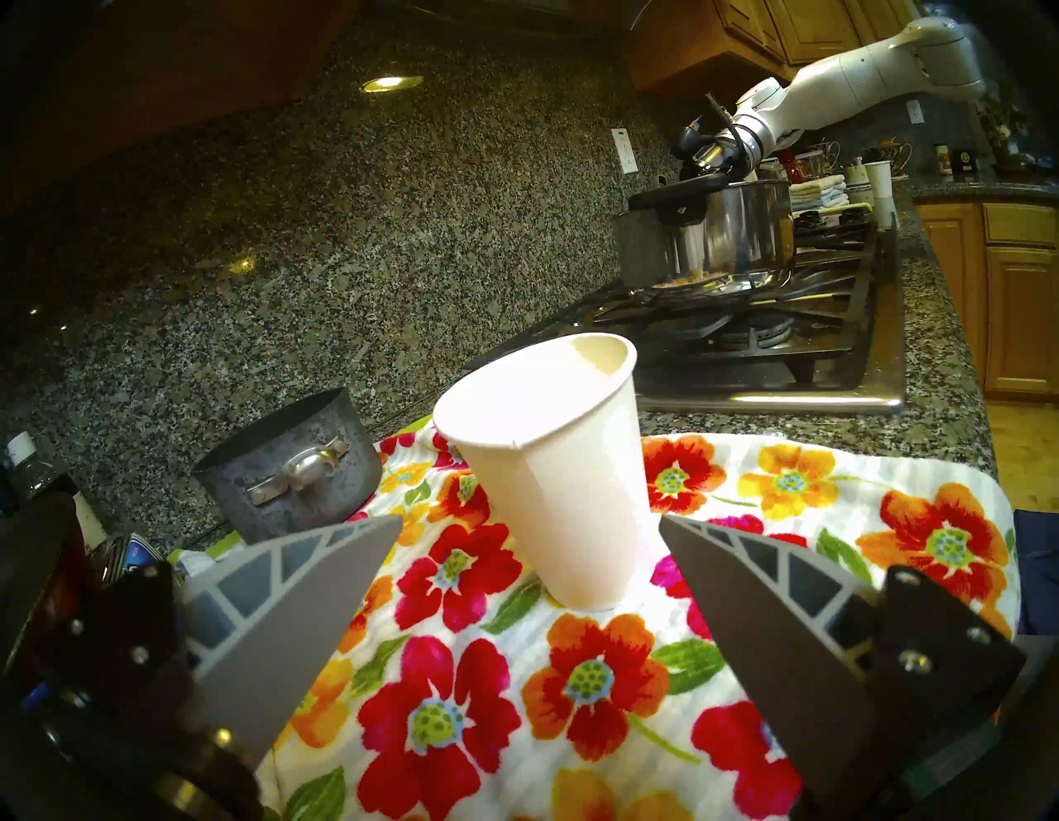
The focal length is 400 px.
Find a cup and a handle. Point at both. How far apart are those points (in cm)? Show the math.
Cup: pixel (575, 505), depth ≈ 14.3 cm
Handle: pixel (314, 463), depth ≈ 30.6 cm
Offset in the image plane ≈ 18.6 cm
Depth offset = 30.6 - 14.3 = 16.3 cm
Distance = √(offset in the image plane² + depth offset²) = √(18.6² + 16.3²) = 24.7 cm
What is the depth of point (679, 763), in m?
0.110
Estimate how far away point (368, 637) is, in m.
0.206
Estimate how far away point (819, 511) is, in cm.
17.9
